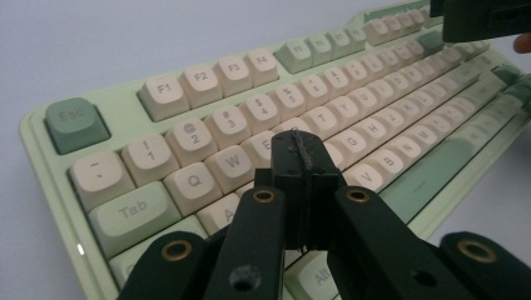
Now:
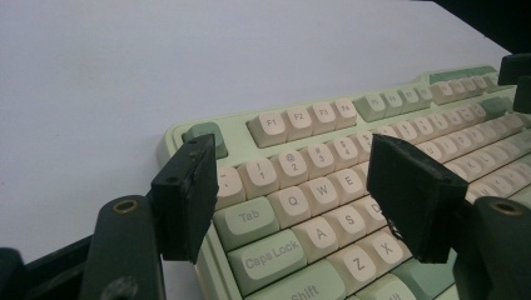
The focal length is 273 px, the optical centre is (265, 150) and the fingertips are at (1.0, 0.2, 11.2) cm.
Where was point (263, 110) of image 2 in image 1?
[155, 74]
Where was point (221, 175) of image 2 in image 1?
[89, 165]
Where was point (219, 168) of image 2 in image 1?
[91, 155]
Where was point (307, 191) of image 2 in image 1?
[213, 166]
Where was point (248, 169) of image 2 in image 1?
[131, 151]
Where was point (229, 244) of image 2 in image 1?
[109, 249]
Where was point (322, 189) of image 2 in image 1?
[232, 160]
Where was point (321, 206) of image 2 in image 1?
[231, 181]
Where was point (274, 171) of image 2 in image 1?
[168, 148]
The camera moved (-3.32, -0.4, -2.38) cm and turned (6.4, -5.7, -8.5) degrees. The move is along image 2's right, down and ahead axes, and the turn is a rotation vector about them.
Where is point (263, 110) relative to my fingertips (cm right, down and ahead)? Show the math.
Match in image 1: (155, 74)
Lens distortion: small
Corrected for the turn = (155, 74) rotated by (-6.4, 5.7, 8.5) degrees = (197, 95)
Disparity in x = 197 - 263 = -66 px
Pixels from centre = 197 - 265 = -68 px
Depth = (focal length · move right - pixels from centre · move ahead) / disparity = (273 · (-3.32) - (-68) · (-2.38)) / (-66) = (-906.36 - 161.84) / (-66) = -1068.2 / (-66) = 16.2 cm
Right of the camera = (x - centre x) · depth / focal length = (263 - 265) · 16.2 / 273 = -0.1 cm
Down from the camera = (y - centre y) · depth / focal length = (110 - 150) · 16.2 / 273 = -2.4 cm
From the fingertips = (right, down, depth) - fingertips = (-0.1, -2.4, 16.2) - (1.0, 0.2, 11.2) = (-1.1, -2.6, 5.0) cm
Would the fingertips close on that exact spot? no
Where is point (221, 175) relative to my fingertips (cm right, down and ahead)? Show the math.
Match in image 1: (89, 165)
Lens distortion: small
Corrected for the turn = (89, 165) rotated by (-6.4, 5.7, 8.5) degrees = (122, 171)
Disparity in x = 122 - 221 = -99 px
Pixels from centre = 122 - 265 = -143 px
Depth = (focal length · move right - pixels from centre · move ahead) / disparity = (273 · (-3.32) - (-143) · (-2.38)) / (-99) = (-906.36 - 340.34) / (-99) = -1246.7 / (-99) = 12.6 cm
Right of the camera = (x - centre x) · depth / focal length = (221 - 265) · 12.6 / 273 = -2.0 cm
Down from the camera = (y - centre y) · depth / focal length = (175 - 150) · 12.6 / 273 = 1.2 cm
From the fingertips = (right, down, depth) - fingertips = (-2.0, 1.2, 12.6) - (1.0, 0.2, 11.2) = (-3.0, 1.0, 1.4) cm
Would the fingertips close on that exact spot? maybe
